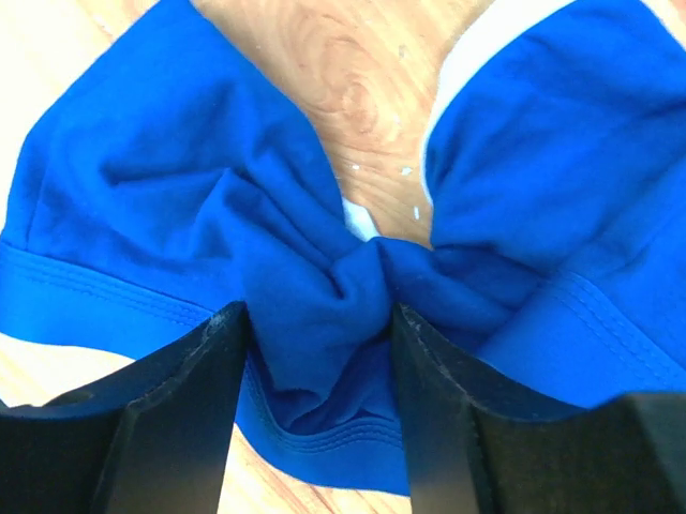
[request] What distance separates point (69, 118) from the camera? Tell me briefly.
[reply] The depth of point (69, 118) is 12.7 cm.
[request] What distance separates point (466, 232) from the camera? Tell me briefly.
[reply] The depth of point (466, 232) is 13.8 cm.
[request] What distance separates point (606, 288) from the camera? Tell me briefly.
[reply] The depth of point (606, 288) is 11.9 cm.
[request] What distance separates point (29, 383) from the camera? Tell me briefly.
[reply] The depth of point (29, 383) is 16.5 cm.
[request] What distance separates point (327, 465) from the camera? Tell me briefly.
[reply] The depth of point (327, 465) is 13.4 cm.
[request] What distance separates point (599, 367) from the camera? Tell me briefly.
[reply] The depth of point (599, 367) is 11.6 cm.
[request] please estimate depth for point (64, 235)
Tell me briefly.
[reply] The camera is separated from point (64, 235) by 13.4 cm.
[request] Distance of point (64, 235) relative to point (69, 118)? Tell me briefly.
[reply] Point (69, 118) and point (64, 235) are 3.4 cm apart.
